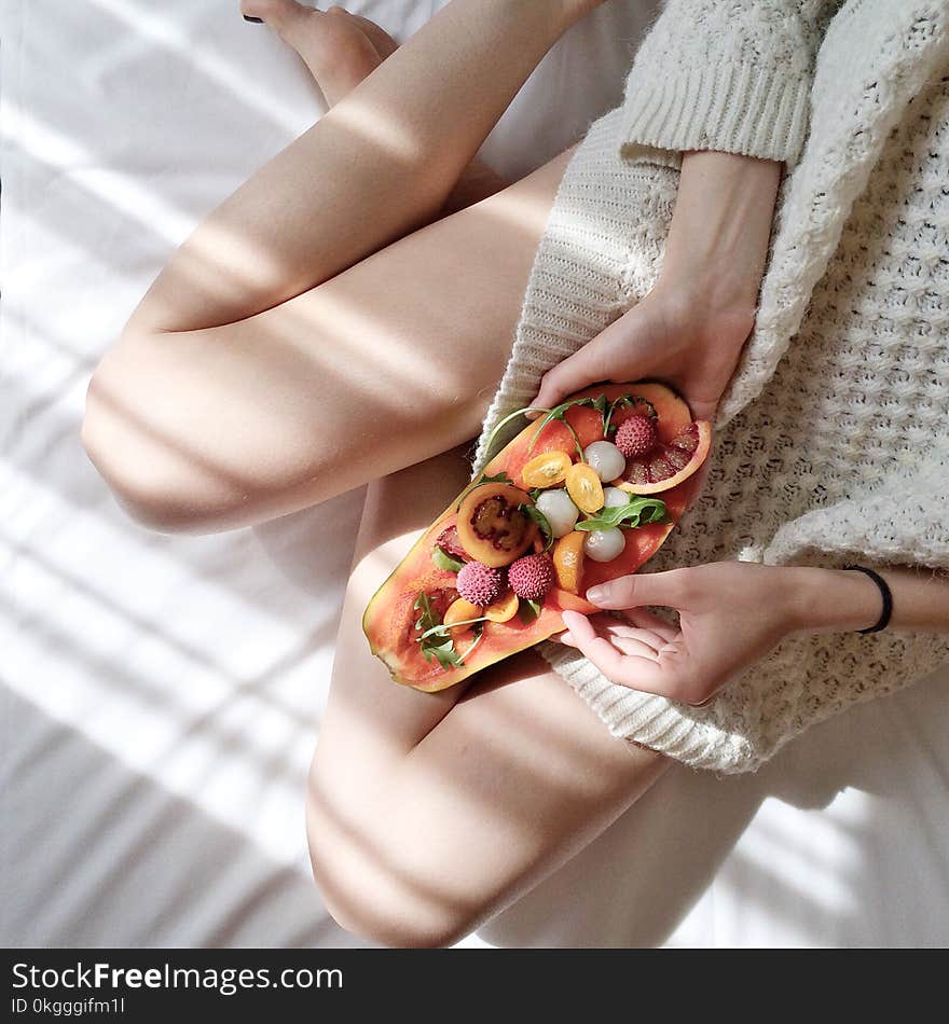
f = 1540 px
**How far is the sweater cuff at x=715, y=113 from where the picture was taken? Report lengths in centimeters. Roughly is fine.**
Roughly 101 cm

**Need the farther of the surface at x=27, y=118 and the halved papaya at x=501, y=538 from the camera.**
The surface at x=27, y=118

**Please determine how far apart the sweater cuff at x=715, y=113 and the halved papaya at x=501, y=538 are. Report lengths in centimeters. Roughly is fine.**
Roughly 31 cm

